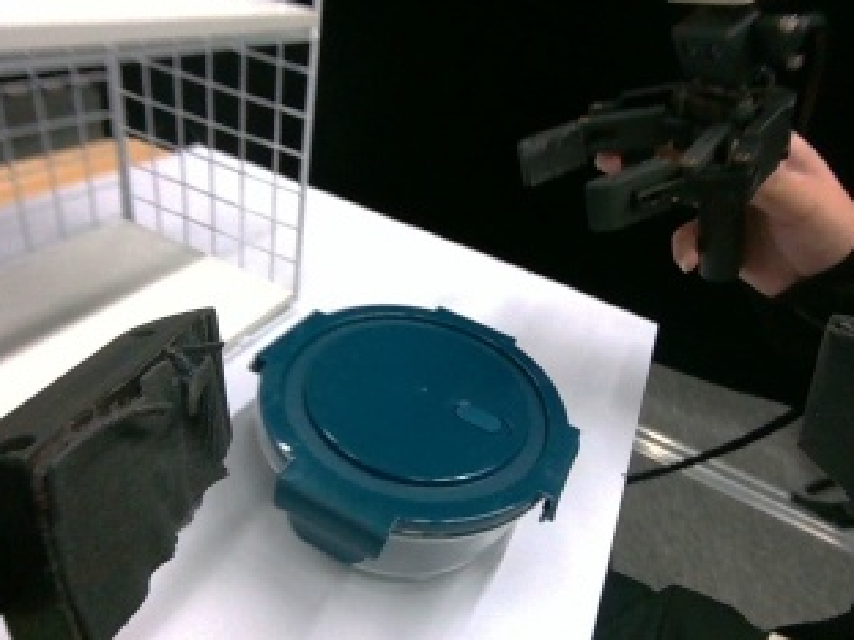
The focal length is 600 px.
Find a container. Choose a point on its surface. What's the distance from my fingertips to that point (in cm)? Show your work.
Where the fingertips would meet: pixel (510, 351), depth ≈ 11.4 cm
Container: pixel (411, 430), depth ≈ 26.1 cm
Forward = object depth - fingertip depth = 26.1 - 11.4 = 14.7 cm
Right of the fingertips ≈ -3.1 cm
Down from the fingertips ≈ 4.5 cm
Straight-line distance = √(forward² + right² + down²) = √(14.7² + (-3.1)² + 4.5²) = 15.7 cm
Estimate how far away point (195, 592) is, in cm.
25.1
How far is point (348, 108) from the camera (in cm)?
121.3
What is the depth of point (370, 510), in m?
0.224
